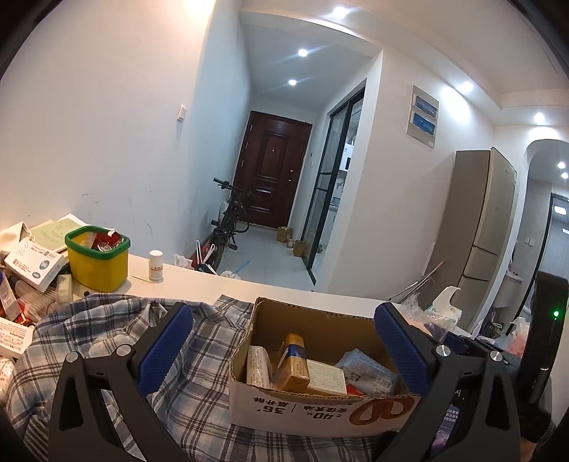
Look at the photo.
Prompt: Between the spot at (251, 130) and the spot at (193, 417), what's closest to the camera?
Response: the spot at (193, 417)

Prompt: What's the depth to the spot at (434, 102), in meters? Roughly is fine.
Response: approximately 1.3 meters

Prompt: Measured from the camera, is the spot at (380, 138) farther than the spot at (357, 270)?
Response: no

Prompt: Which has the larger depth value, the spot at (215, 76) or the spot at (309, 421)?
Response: the spot at (215, 76)

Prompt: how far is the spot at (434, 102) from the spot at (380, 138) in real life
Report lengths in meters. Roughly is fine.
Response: approximately 0.8 meters

